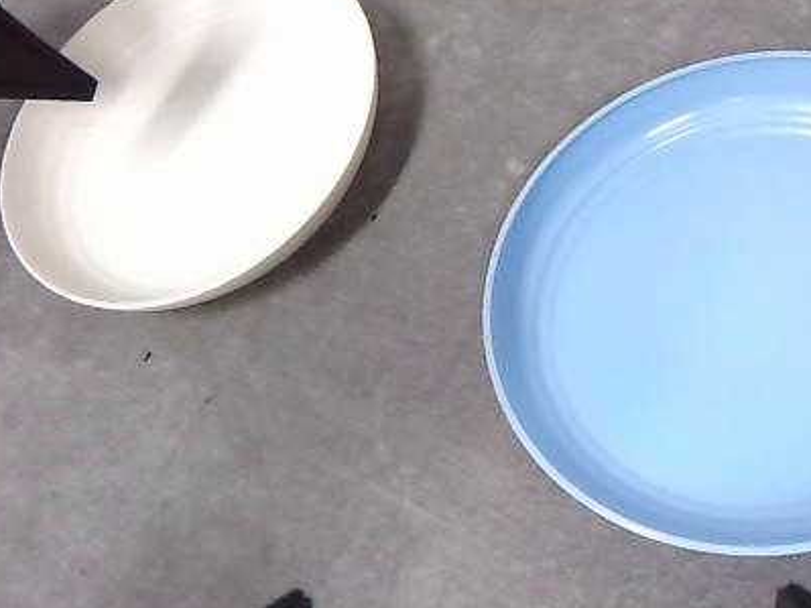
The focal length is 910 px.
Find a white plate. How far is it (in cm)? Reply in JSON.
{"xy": [183, 139], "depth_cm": 46.0}
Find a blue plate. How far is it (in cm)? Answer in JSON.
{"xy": [771, 297], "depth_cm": 34.6}
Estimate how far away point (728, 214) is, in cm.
36.2
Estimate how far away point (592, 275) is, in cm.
36.7
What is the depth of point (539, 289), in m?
0.366
